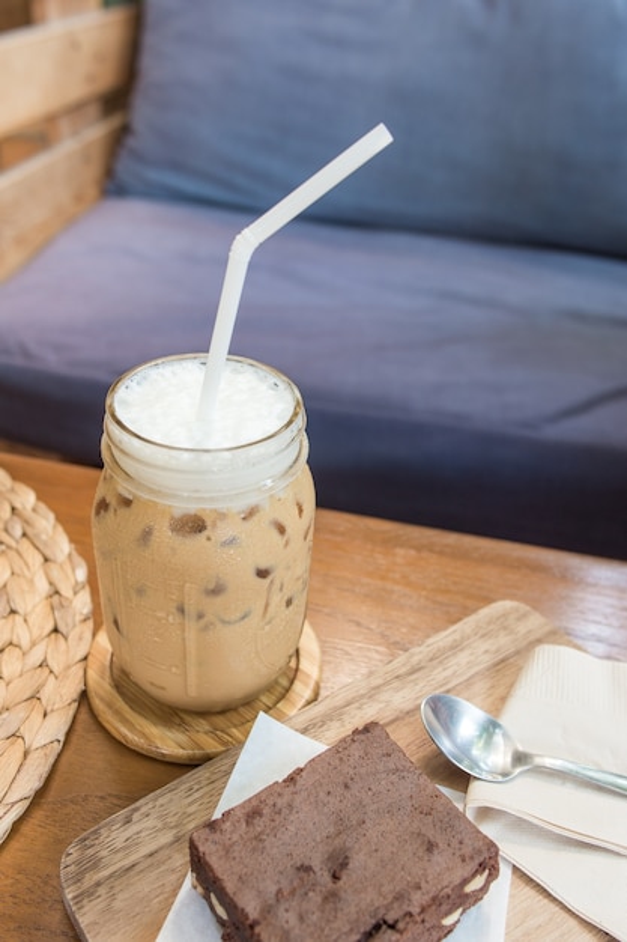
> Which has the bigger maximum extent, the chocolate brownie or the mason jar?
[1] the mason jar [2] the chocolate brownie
[1] the mason jar
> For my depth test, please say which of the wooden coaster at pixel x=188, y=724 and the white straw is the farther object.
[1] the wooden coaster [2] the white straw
[1] the wooden coaster
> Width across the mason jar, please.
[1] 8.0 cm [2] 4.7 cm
[1] 8.0 cm
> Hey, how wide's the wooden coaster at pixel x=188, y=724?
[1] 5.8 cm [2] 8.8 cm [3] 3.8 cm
[2] 8.8 cm
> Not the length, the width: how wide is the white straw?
0.8 cm.
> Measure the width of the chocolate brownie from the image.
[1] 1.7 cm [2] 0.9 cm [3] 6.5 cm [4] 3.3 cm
[3] 6.5 cm
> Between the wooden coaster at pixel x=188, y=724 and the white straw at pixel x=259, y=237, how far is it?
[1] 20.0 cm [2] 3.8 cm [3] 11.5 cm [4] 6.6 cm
[1] 20.0 cm
